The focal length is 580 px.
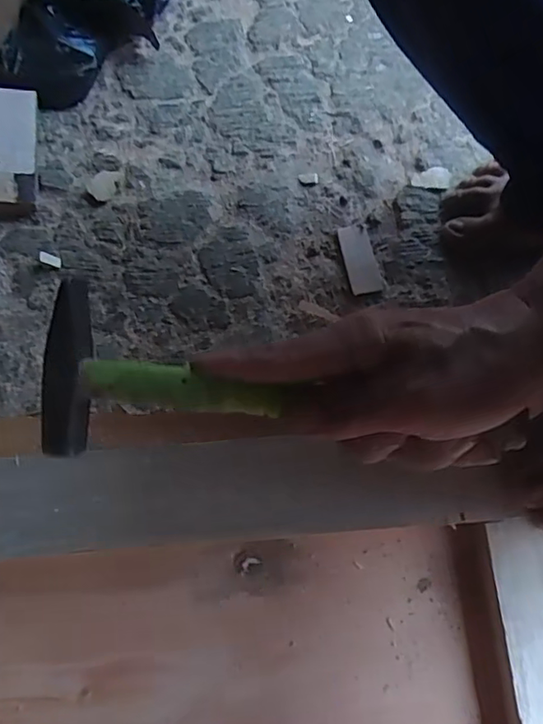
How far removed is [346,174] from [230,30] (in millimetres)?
214

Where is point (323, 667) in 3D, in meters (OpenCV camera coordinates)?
(0.036, 0.212, 0.399)

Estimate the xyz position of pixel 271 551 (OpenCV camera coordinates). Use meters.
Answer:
(0.000, 0.138, 0.421)

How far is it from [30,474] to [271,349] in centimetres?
22.9

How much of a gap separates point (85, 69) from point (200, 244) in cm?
22.2

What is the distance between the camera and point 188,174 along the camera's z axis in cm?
60.1

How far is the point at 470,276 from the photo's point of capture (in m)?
0.563

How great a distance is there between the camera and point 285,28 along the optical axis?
65.1 cm

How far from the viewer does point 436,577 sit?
41.8cm

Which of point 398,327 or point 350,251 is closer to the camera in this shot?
point 398,327

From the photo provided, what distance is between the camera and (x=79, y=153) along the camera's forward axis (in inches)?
23.74

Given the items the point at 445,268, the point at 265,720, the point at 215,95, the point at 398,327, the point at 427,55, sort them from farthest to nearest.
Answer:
the point at 215,95, the point at 445,268, the point at 427,55, the point at 265,720, the point at 398,327

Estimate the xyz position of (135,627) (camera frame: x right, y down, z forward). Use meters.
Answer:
(-0.096, 0.186, 0.404)

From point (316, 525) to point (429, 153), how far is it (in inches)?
16.21

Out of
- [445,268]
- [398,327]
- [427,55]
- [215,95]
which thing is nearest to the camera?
[398,327]

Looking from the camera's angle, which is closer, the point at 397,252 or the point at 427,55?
the point at 427,55

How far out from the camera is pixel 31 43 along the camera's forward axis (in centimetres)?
59.5

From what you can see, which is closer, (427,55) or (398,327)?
(398,327)

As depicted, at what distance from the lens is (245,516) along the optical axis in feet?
1.327

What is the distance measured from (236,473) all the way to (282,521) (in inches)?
1.82

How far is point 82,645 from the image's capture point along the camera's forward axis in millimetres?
399

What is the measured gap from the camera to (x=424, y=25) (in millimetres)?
423

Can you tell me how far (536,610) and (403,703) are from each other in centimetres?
11.0
